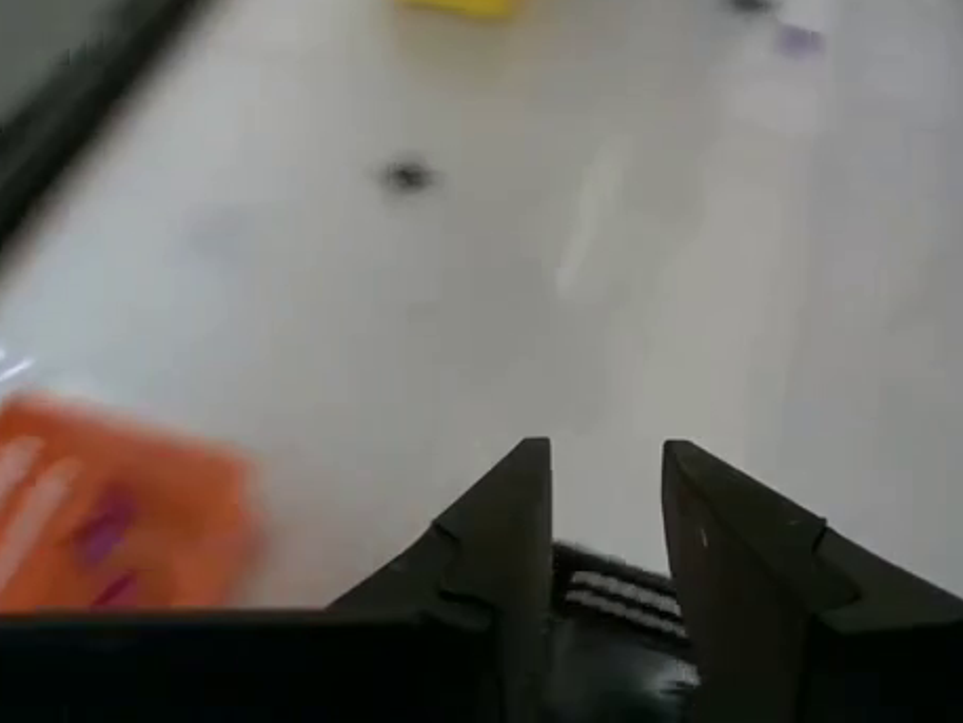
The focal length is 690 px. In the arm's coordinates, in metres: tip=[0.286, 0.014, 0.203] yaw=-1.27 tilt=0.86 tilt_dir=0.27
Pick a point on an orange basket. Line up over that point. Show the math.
Orange basket: at (85, 515)
Where the gripper would land: (557, 636)
Offset right in the image ≈ -0.214 m
Offset up in the image ≈ 0.049 m
Image right, in the arm's axes = (cos(yaw), sin(yaw)) = (cos(-1.27), sin(-1.27)) = (0.296, -0.955)
Image up, in the arm's axes = (-sin(yaw), cos(yaw)) = (0.955, 0.296)
Move = offset right * image right + offset up * image up = -0.214 * (0.296, -0.955) + 0.049 * (0.955, 0.296) = (-0.017, 0.219) m
New position = tip + move = (0.286, 0.014) + (-0.017, 0.219) = (0.269, 0.233) m
Length of the move = sqrt((-0.017)^2 + 0.219^2) = 0.220 m
Lined up before the move (within 0.02 m)? 0.220 >= 0.02, so no
